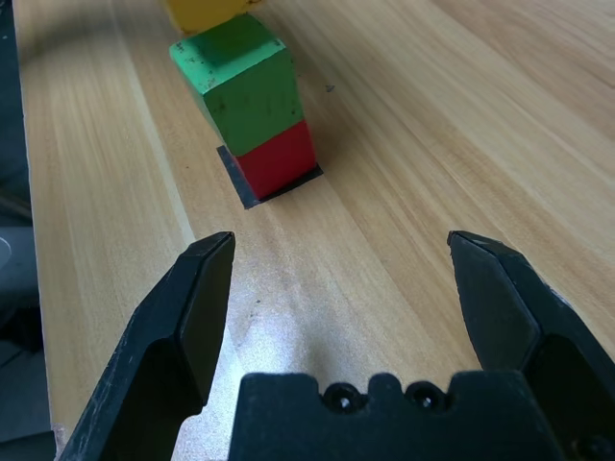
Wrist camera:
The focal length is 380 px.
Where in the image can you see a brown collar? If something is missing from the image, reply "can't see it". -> can't see it
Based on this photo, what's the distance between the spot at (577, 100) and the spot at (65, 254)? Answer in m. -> roughly 0.303 m
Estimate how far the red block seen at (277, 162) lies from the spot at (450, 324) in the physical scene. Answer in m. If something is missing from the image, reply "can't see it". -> roughly 0.112 m
